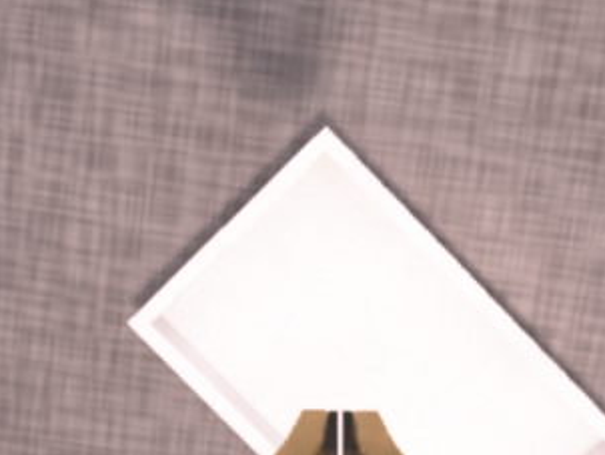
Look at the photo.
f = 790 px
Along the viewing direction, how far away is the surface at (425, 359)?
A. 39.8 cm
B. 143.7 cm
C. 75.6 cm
A.
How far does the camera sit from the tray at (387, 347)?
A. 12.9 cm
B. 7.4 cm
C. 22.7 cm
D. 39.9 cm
D.
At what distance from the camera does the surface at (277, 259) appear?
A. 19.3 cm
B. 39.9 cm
B.
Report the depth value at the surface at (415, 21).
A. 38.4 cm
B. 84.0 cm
A.
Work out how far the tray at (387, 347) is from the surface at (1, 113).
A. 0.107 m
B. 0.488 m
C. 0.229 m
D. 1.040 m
C.
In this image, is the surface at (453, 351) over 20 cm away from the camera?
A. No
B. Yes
B.
